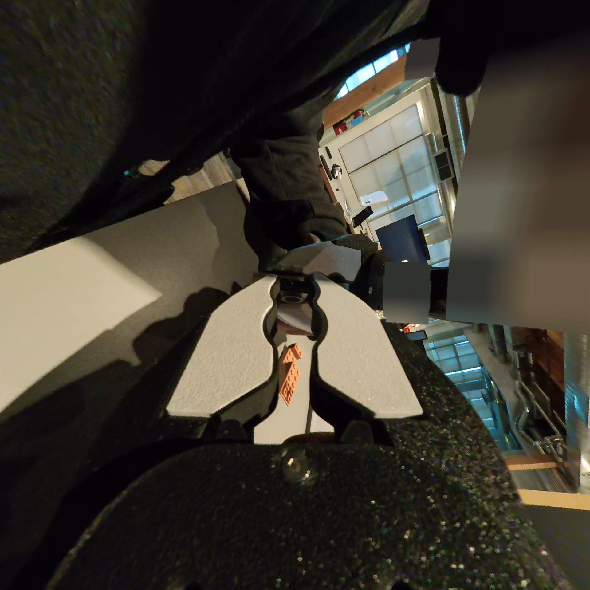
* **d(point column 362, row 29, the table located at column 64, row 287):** 19.8 cm
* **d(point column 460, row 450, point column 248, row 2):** 15.3 cm
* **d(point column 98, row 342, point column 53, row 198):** 6.4 cm
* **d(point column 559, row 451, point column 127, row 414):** 728.9 cm
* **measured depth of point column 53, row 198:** 10.2 cm
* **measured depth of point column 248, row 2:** 8.8 cm
